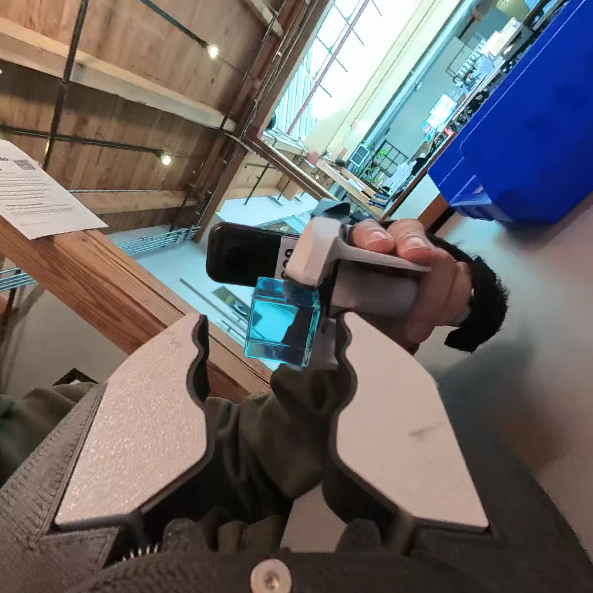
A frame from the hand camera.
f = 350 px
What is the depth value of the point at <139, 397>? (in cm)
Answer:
About 8.1 centimetres.
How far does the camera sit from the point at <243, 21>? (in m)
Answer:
About 4.486 metres.
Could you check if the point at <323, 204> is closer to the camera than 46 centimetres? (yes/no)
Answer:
Yes.
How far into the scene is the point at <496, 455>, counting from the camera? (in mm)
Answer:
About 73 millimetres.
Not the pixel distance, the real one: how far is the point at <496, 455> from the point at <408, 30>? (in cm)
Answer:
About 670.4 centimetres.
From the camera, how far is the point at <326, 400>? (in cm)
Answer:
About 31.8 centimetres.
